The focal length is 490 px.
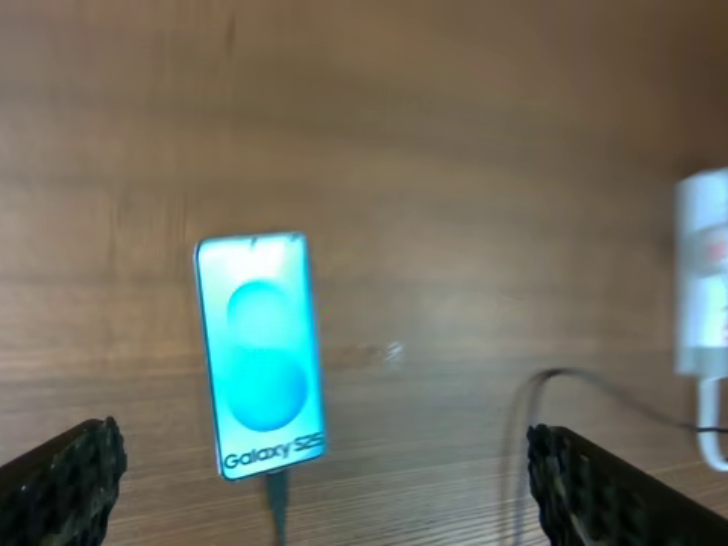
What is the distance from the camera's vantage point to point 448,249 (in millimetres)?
370

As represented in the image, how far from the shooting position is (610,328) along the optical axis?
45.6 centimetres

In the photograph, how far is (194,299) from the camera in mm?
284

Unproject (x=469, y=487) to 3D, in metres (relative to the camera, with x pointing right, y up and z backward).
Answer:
(0.080, -0.164, -0.379)

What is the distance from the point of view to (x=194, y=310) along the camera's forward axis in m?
0.28

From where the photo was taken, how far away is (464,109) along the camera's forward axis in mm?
379

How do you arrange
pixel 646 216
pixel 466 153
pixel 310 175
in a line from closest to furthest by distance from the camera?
pixel 310 175, pixel 466 153, pixel 646 216

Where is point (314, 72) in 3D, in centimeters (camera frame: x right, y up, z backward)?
(-3.3, 13.2, -32.1)

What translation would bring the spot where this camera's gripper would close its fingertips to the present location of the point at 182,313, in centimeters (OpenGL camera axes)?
(-9.9, 1.1, -18.5)

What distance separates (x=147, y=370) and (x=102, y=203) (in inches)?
3.79

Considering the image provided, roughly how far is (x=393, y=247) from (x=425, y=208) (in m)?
0.04

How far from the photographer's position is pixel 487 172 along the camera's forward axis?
0.39 meters

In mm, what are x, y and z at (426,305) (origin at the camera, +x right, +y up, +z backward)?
(45, -24, -361)

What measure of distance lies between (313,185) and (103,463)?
0.25 meters

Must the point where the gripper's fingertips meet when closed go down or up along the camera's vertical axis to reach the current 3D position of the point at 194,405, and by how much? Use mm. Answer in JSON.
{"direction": "down", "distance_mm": 44}

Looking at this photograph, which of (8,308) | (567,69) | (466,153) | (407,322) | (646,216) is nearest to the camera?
(8,308)

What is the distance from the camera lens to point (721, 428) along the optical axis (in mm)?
537

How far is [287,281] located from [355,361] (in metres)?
0.07

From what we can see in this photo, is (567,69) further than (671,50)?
No

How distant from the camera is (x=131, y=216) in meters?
0.27

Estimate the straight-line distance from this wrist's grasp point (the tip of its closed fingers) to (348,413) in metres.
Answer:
0.24

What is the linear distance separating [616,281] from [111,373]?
1.381 feet

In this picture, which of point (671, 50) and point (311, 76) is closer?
point (311, 76)

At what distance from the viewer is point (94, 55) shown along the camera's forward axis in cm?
26.0

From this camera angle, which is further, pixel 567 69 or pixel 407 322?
pixel 567 69

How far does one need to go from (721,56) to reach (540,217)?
1.058 feet

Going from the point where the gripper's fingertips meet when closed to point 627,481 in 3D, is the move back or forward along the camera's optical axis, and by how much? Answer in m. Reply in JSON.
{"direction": "back", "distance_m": 0.020}
